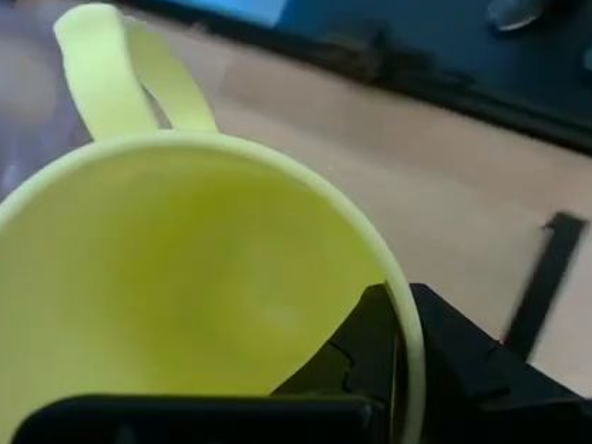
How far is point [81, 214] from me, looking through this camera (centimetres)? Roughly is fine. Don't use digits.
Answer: eleven centimetres
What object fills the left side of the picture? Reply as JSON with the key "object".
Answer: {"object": "mug"}
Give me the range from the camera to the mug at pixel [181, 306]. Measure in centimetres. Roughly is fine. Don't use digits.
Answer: fourteen centimetres
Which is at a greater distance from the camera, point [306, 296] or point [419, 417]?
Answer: point [306, 296]
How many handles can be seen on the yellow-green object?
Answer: There is one handle.
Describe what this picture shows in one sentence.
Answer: A close-up looks down into an empty yellow-green mug with black gripper parts at its rim, above a light-coloured surface with dark items in the background.
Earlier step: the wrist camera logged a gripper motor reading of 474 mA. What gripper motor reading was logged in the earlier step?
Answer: 474 mA
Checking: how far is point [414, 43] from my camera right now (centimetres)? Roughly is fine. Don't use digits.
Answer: thirty-seven centimetres
